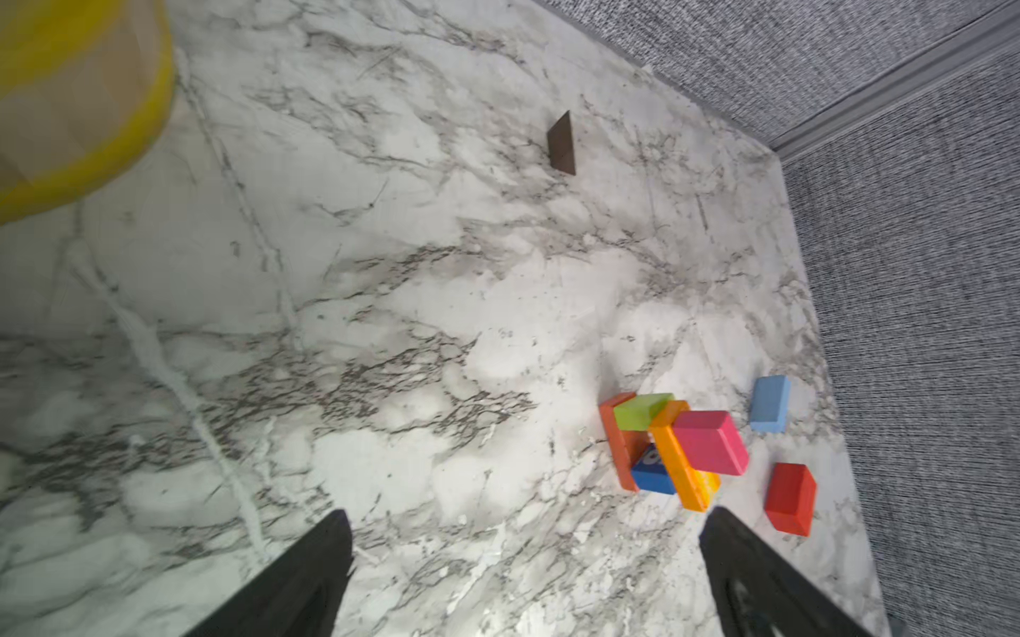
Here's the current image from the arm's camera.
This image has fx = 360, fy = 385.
Judging by true size rather than image size, which is smaller: the pink cube at (706,432) or the red block at (791,487)? Format: JSON -> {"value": "pink cube"}
Could you work out how the red block at (791,487) must move to reach the pink cube at (706,432), in terms of the camera's left/right, up/down and forward/back? Measure in centimetres. A rough figure will do. Count right and up and forward as positive. Format: JSON -> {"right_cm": -17, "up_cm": 10, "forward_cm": -17}
Given the location of the red block at (791,487), what camera-frame translation (left/right, up/down, forward/back) would bring the orange block at (696,483) to it? Measure in centimetres. A rough figure will do. Use signs: + is right and up and forward. Format: JSON -> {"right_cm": 17, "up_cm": -6, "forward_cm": 15}
